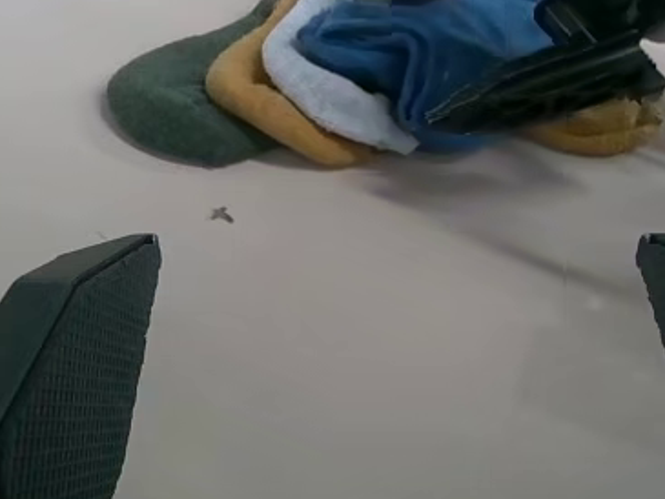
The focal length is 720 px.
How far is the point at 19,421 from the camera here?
63 mm

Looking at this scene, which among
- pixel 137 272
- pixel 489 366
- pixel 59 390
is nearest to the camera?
pixel 59 390

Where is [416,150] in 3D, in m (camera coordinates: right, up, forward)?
(0.032, 0.038, 0.270)

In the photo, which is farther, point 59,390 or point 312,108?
point 312,108

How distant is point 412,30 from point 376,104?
0.03 meters

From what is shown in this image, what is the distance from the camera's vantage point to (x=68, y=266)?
0.275ft

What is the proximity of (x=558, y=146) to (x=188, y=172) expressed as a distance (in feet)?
0.47

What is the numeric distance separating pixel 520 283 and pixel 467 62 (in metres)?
0.09

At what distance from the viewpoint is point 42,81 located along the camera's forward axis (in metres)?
0.27

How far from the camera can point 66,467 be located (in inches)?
2.80

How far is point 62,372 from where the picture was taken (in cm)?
7.0

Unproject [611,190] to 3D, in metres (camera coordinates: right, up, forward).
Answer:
(0.103, 0.022, 0.263)

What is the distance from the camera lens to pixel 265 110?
0.25 m

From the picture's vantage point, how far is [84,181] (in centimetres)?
23.3

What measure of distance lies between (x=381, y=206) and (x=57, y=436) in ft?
0.59

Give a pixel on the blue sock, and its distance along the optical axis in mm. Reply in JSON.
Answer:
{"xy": [423, 39], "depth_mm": 258}

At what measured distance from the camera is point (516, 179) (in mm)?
263

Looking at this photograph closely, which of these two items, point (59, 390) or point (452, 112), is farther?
point (452, 112)
